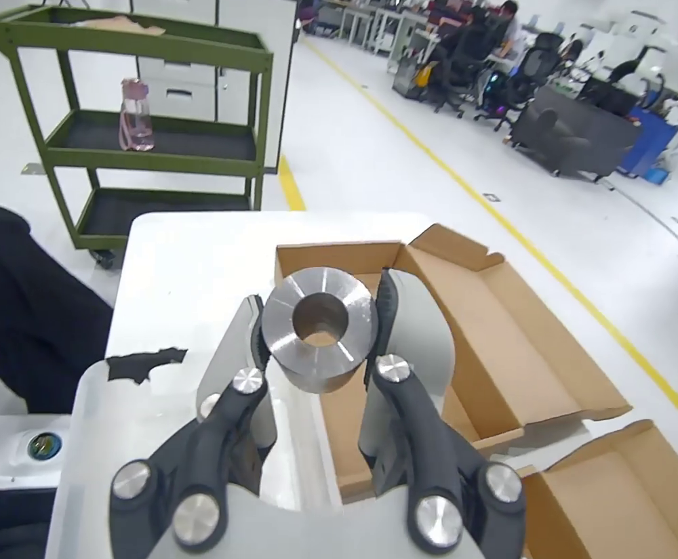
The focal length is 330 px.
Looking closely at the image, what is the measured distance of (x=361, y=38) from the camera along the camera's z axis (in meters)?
5.142

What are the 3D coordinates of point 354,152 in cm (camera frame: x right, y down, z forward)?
(10.0, -94.2, 245.2)

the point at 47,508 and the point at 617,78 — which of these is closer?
the point at 47,508

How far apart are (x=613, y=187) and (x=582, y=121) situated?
890 millimetres

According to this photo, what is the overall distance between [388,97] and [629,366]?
11.563 ft

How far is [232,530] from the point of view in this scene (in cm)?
5.3

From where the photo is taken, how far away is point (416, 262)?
501mm

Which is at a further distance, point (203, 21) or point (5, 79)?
point (5, 79)

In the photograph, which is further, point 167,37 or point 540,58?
point 540,58

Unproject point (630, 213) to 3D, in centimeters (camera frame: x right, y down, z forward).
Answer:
(250.9, -57.6, 272.2)

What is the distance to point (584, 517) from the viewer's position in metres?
0.279

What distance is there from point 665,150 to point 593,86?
4.947 feet

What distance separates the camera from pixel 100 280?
1208 millimetres

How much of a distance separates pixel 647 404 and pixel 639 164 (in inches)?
129.11

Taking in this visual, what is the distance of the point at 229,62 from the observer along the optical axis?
870 mm

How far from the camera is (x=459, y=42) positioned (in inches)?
138.24

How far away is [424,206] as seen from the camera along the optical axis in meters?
2.040

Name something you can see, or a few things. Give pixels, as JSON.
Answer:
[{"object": "steel bushing", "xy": [351, 335]}]
